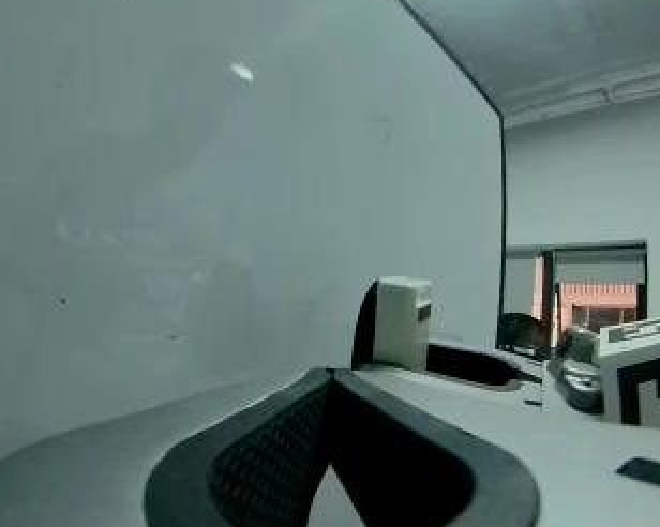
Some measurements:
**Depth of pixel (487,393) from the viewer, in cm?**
15.7 centimeters, roughly.

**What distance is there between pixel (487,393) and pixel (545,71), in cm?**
Roughly 319.8 centimeters in a straight line.

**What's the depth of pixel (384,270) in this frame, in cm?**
Estimated at 39.6 centimeters.

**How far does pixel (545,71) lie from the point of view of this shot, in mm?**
Estimated at 2190 millimeters.

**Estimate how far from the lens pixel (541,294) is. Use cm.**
About 240.3 centimeters from the camera.

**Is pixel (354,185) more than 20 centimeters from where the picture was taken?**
Yes

